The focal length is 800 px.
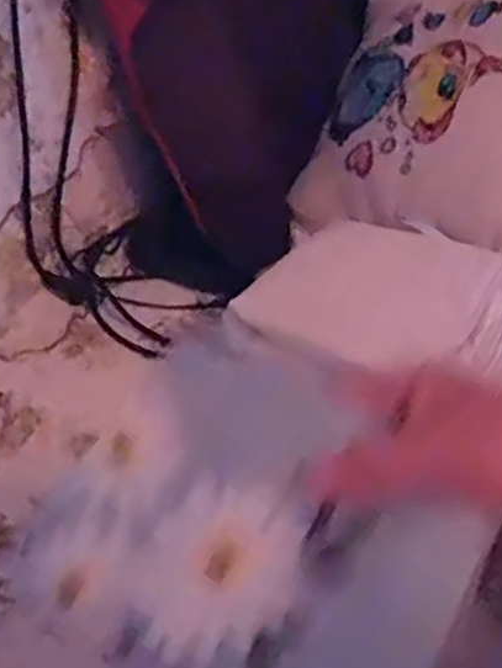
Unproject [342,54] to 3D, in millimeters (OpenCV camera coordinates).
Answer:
(99, -301, 846)

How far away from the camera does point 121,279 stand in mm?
813

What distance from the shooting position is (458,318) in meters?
0.57

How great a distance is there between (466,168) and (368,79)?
0.17 m

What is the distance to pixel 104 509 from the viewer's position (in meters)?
0.35

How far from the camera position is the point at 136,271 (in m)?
0.82

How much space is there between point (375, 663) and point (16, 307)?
566 mm

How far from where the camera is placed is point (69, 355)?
75.3cm

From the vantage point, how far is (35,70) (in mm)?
707

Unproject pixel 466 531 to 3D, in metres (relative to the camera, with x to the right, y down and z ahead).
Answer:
(0.091, 0.083, 0.334)

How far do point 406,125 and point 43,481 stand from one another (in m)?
0.45

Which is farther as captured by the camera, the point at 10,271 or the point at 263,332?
the point at 10,271

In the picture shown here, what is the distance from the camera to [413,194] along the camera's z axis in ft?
2.30

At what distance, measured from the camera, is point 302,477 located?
342 millimetres

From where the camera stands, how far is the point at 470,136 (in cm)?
69.0

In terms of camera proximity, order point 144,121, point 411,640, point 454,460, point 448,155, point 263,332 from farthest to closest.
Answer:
point 144,121 > point 448,155 > point 263,332 > point 454,460 > point 411,640

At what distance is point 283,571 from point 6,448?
16.21 inches

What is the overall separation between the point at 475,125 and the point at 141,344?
36.5 cm

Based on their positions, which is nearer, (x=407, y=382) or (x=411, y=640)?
(x=411, y=640)

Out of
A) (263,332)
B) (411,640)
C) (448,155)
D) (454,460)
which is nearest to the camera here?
(411,640)

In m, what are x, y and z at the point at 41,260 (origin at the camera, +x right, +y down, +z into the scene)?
(-0.197, -0.070, 0.750)

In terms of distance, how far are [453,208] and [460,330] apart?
6.01 inches

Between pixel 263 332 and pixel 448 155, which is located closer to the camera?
pixel 263 332
